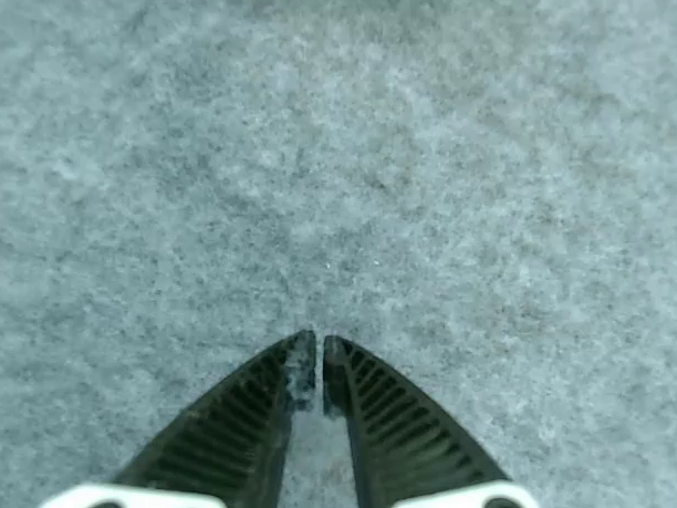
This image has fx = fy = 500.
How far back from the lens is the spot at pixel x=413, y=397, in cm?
10.0 centimeters
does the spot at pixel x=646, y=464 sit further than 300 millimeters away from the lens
no
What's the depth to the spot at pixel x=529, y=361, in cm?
13.5 centimeters
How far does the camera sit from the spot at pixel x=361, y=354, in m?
0.115 meters
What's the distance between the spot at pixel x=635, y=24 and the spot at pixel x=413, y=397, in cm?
13.4 centimeters
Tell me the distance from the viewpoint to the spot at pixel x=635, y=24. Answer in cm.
14.9 centimeters
